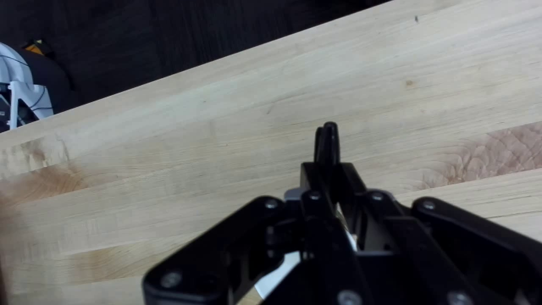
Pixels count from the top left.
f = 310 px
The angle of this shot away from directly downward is 15°.
